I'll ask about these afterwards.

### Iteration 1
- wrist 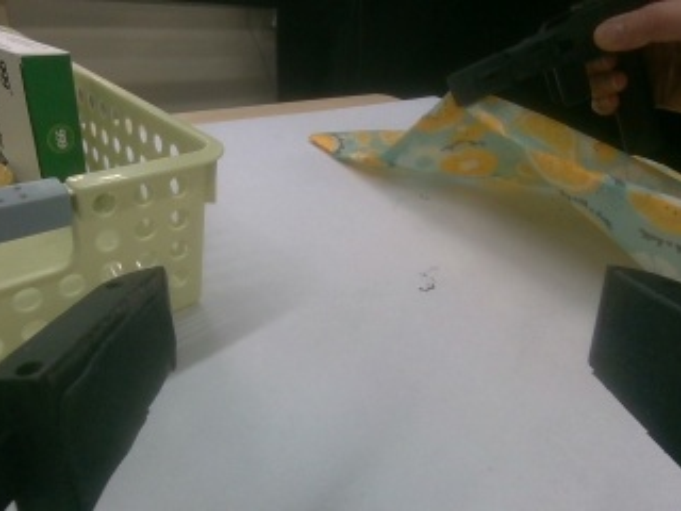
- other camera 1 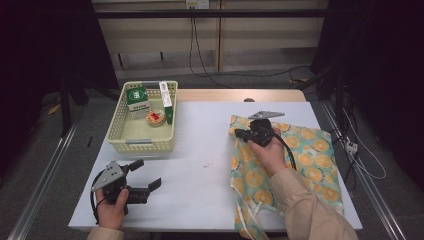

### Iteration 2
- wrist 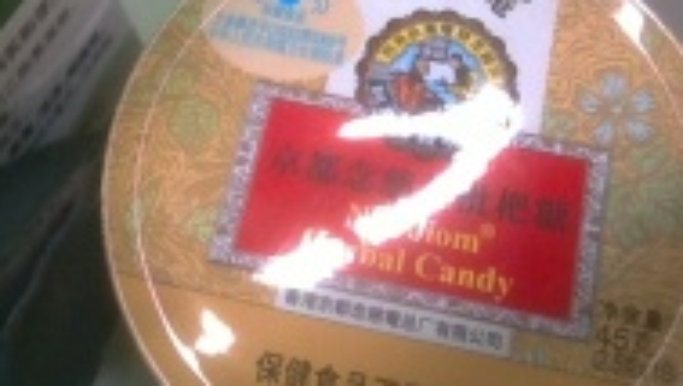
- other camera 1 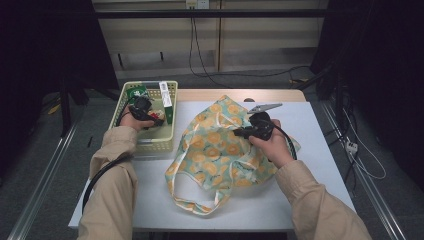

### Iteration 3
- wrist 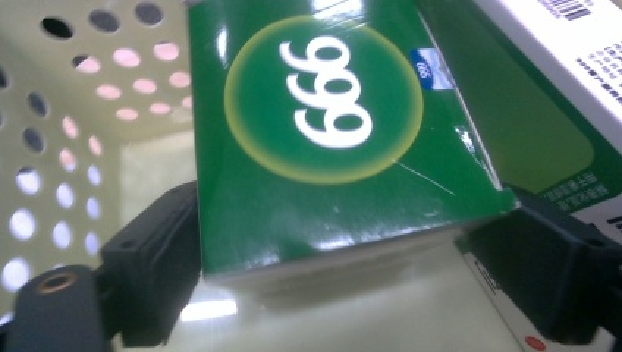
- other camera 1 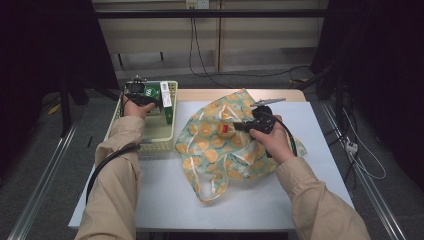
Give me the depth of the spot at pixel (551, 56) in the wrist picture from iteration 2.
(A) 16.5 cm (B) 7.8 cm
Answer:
(B)
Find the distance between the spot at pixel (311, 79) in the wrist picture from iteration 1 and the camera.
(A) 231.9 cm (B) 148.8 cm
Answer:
(B)
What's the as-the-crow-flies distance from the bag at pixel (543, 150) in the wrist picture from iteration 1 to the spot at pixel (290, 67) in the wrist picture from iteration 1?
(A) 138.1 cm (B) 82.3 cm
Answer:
(A)
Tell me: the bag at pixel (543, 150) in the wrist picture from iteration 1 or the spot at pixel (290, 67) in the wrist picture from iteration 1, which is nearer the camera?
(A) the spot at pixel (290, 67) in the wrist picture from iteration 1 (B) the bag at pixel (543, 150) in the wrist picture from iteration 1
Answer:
(B)
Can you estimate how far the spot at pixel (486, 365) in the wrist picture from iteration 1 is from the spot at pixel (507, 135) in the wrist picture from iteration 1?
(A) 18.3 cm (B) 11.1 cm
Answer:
(A)
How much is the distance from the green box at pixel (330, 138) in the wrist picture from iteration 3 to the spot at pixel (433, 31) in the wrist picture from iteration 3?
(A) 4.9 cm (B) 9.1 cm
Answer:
(A)
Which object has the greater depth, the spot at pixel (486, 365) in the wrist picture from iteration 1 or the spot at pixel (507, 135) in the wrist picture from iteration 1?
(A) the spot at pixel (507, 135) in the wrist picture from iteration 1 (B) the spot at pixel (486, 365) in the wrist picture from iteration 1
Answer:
(A)
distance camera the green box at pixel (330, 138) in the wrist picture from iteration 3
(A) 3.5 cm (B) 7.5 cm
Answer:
(B)
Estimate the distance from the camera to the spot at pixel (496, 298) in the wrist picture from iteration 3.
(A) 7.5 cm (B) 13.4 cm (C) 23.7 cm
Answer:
(B)
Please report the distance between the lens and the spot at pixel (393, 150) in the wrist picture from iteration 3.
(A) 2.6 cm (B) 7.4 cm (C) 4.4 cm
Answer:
(B)
